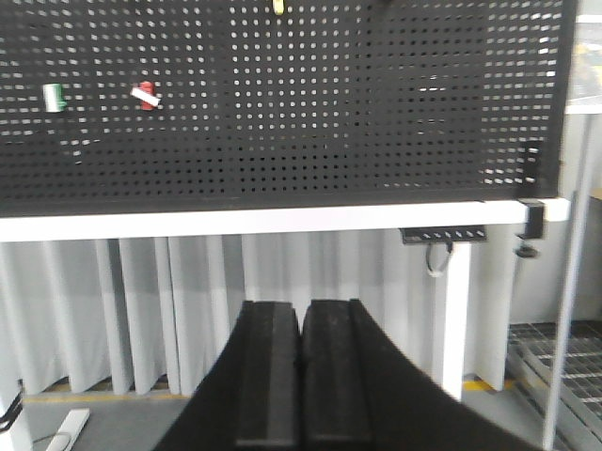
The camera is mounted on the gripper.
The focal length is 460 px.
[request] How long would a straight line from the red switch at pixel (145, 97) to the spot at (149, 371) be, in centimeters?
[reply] about 117.0 cm
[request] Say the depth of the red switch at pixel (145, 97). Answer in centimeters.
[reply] about 65.5 cm
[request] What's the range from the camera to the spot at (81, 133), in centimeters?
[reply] about 67.9 cm
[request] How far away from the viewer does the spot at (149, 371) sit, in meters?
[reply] about 1.554 m
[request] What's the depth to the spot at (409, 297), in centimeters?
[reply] about 150.9 cm
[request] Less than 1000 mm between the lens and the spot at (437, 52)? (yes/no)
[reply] yes
